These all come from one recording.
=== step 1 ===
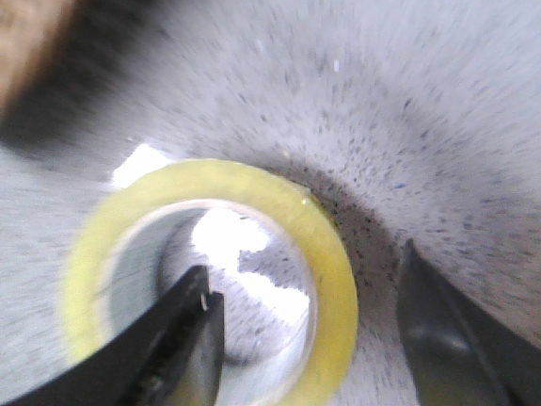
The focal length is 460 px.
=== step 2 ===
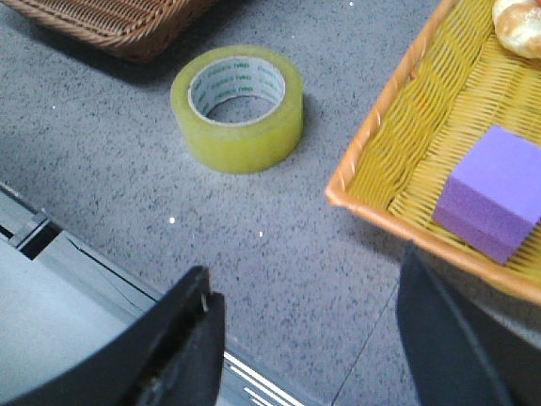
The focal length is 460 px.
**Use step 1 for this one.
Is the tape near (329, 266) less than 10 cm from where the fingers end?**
yep

